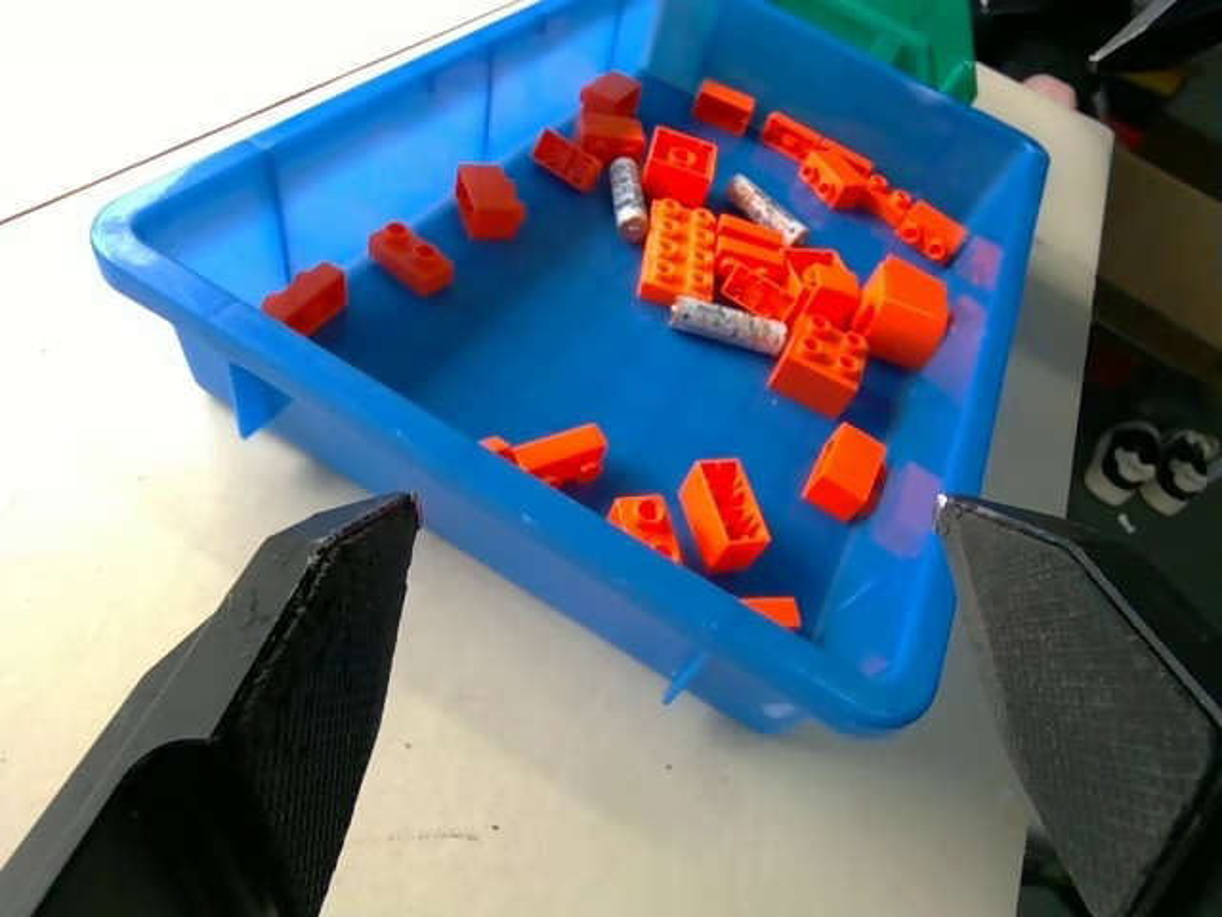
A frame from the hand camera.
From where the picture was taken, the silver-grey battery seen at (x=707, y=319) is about 28.8 cm away.
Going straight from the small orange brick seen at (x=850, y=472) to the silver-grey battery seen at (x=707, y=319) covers 8.1 cm.
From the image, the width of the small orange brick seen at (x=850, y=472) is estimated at 2.2 cm.
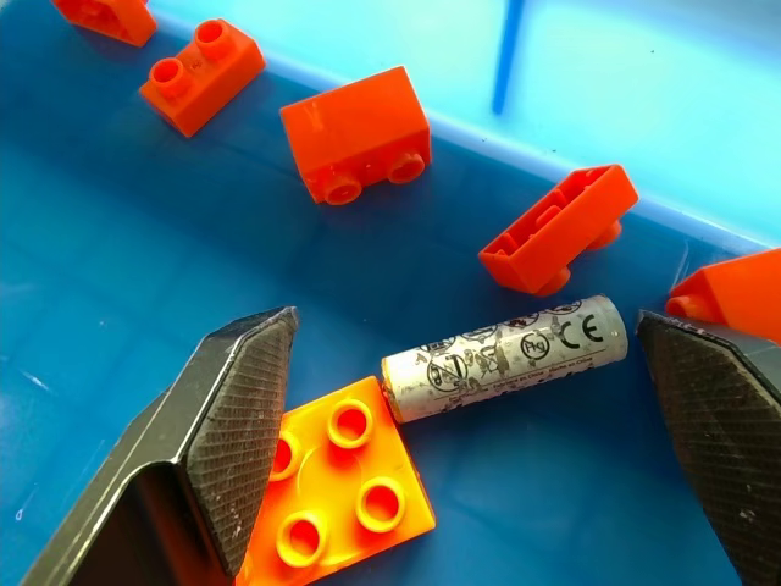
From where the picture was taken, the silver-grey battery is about 9.5 cm away.
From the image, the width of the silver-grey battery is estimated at 1.3 cm.
